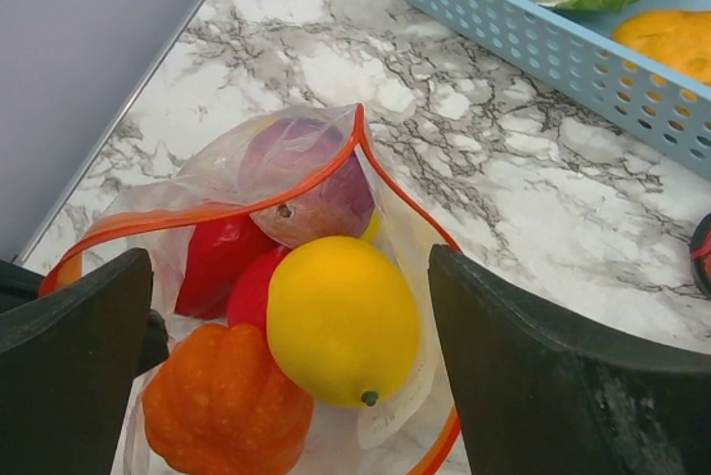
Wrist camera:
Q: How wide do my fingers need to spread to hold the yellow lemon in centimeters? Number only.
A: 6.3
Q: How far back from the lens is the yellow lemon in centimeters? Number only.
A: 19.7
Q: Range to the orange pumpkin in centimeters? Number only.
A: 21.9
